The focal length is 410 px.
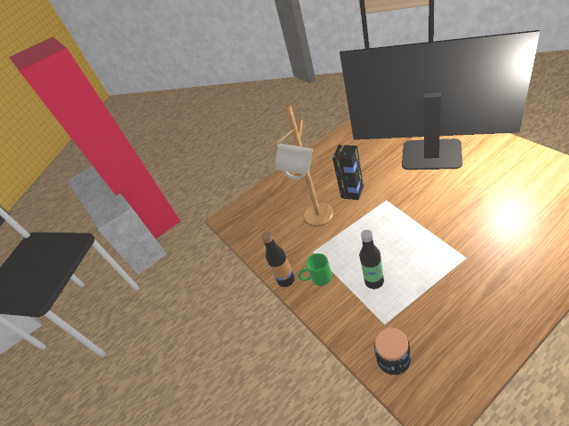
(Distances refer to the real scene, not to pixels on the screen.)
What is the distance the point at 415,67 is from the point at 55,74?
1.511m

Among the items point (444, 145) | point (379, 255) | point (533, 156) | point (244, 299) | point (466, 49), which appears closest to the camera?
point (379, 255)

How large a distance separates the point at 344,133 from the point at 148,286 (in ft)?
4.504

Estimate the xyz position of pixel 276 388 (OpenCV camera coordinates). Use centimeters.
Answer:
(-2.9, 74.5, 175.0)

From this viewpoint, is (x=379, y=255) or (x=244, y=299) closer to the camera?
(x=379, y=255)

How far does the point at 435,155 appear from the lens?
1.538 metres

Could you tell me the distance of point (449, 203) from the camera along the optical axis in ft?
4.576

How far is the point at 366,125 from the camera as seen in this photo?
1.543 meters

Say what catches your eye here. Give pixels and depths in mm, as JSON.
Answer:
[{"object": "box", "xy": [348, 171], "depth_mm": 1420}, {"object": "bottle", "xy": [277, 261], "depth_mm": 1237}, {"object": "jar", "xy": [392, 351], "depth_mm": 1003}, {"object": "mug", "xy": [316, 264], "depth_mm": 1331}]

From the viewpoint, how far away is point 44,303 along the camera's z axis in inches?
70.29

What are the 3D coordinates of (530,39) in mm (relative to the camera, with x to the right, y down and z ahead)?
(723, -510, 1175)

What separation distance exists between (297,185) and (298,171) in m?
0.565

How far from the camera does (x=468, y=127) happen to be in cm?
144.2

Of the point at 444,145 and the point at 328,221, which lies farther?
the point at 444,145

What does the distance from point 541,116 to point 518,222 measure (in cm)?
156.7

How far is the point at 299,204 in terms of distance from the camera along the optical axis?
1575 millimetres

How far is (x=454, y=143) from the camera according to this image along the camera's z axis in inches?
61.98

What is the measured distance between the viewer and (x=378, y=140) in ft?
5.623
